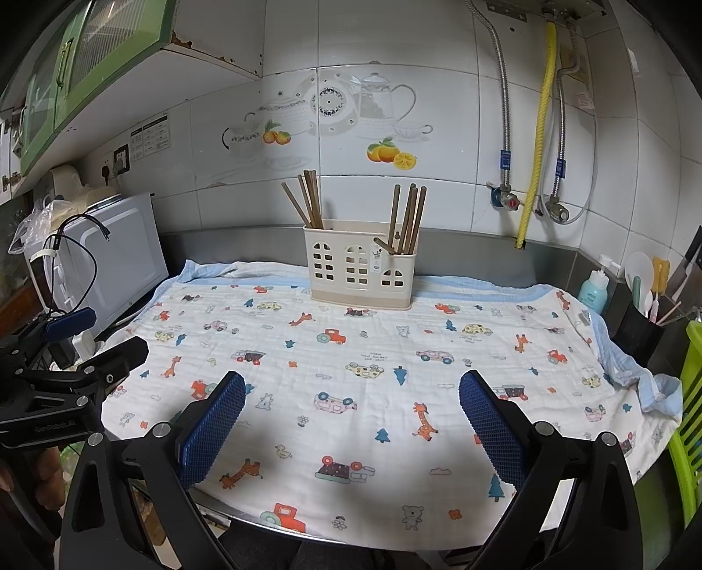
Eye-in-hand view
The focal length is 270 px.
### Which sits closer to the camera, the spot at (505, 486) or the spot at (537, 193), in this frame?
the spot at (505, 486)

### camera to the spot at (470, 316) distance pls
approx. 46.3 centimeters

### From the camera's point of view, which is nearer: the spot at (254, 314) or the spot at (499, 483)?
the spot at (499, 483)

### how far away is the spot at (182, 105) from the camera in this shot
approx. 44.6 centimeters

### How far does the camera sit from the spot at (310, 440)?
approx. 26.7 centimeters

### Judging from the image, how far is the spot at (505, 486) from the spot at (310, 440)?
approx. 22.0 centimeters

